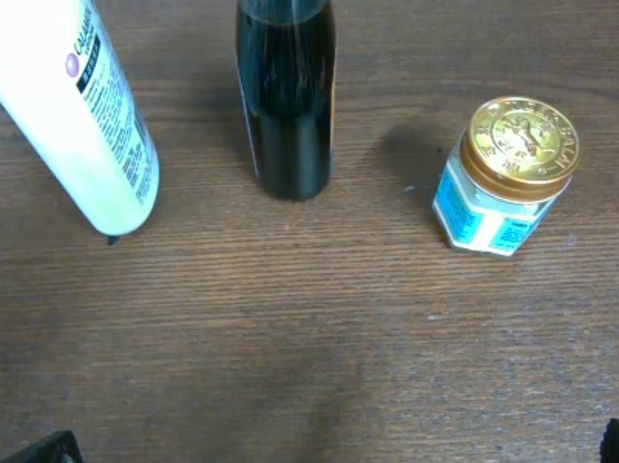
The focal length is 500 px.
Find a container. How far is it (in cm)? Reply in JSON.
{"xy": [513, 161], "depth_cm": 16.3}
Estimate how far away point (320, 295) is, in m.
0.20
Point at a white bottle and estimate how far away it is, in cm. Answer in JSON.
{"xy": [36, 45], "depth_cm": 12.9}
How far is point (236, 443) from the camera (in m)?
0.17
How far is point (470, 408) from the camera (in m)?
0.18
